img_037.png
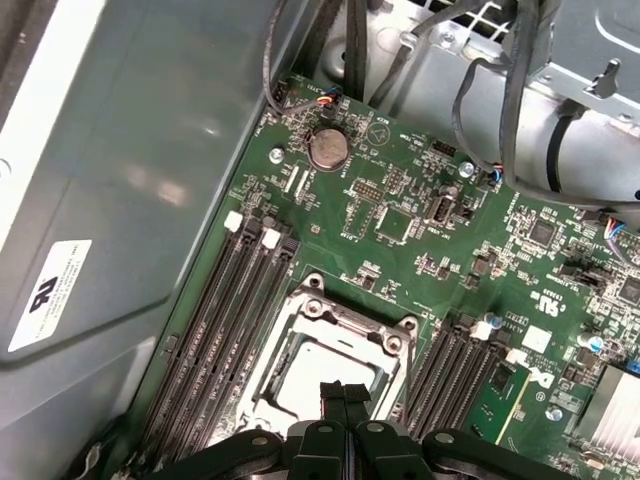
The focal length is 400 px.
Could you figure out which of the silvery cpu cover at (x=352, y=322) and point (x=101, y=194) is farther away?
The silvery cpu cover at (x=352, y=322).
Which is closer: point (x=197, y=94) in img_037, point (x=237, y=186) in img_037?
Point (x=197, y=94) in img_037.
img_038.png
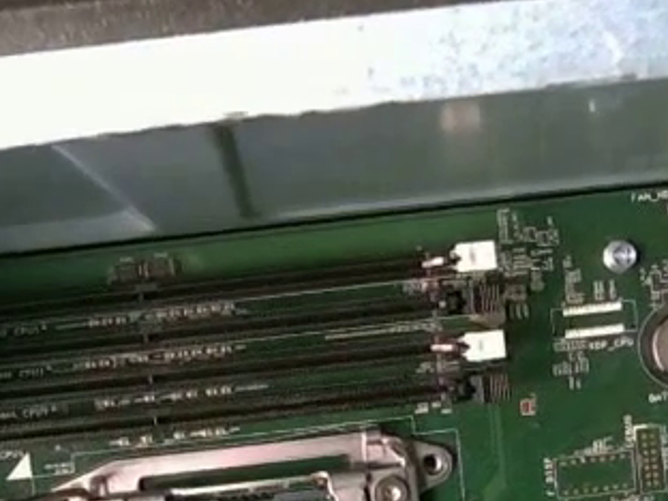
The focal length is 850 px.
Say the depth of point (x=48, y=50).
About 0.063 m.
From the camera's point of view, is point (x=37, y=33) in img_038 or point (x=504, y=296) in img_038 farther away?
Point (x=504, y=296) in img_038.
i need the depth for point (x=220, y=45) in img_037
About 0.134 m.
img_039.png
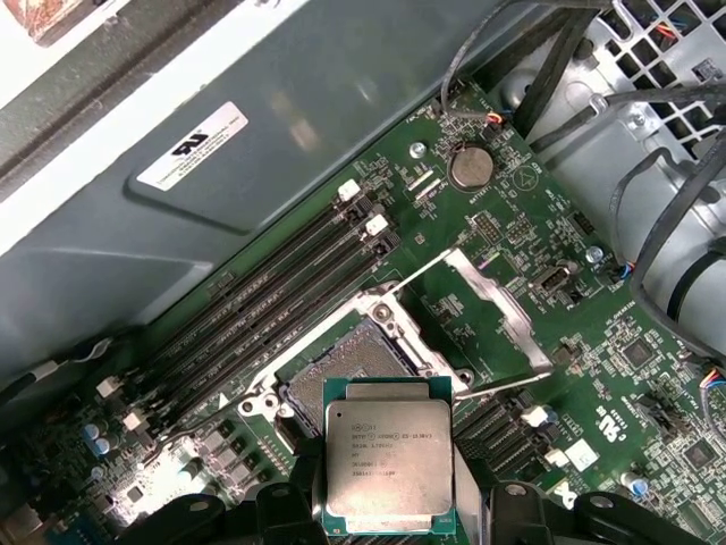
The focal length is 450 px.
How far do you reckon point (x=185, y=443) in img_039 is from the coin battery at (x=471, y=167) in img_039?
About 0.198 m.
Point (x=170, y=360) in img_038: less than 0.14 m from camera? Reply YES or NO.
NO.
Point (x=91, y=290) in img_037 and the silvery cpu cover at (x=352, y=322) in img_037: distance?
About 0.124 m.
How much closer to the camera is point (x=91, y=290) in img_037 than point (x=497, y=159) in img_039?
0.099 m.
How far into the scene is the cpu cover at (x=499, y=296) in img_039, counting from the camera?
About 0.220 m.
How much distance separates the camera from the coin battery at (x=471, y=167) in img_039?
About 0.215 m.
